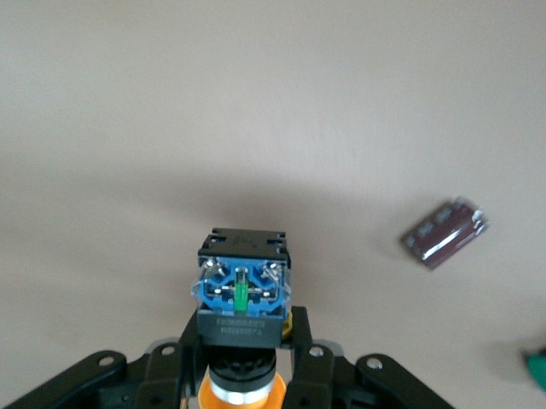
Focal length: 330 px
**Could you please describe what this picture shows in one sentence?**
A black gripper holds an electrical switch with a blue and black body and an orange part below it, above a plain pale surface where a dark cylindrical component and the edge of a green object can also be seen.

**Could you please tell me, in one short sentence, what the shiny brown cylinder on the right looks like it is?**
It looks like an electrolytic capacitor.

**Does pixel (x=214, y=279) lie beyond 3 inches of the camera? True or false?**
true

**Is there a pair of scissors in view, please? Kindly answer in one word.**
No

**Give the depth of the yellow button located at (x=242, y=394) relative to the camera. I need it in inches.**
5

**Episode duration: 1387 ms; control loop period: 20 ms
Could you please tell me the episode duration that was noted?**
1387 ms

